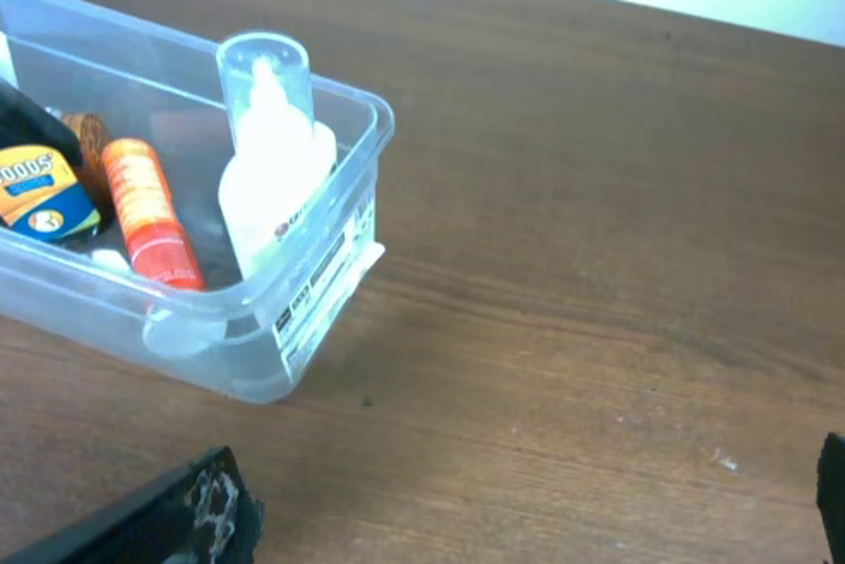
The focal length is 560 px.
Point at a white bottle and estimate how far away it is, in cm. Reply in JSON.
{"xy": [285, 146], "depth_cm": 21.6}
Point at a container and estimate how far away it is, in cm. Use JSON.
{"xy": [107, 64], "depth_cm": 28.4}
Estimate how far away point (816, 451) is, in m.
0.290
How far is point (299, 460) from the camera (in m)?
0.252
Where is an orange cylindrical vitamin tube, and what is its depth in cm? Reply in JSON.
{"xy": [160, 249], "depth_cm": 27.2}
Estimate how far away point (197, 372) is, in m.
0.245
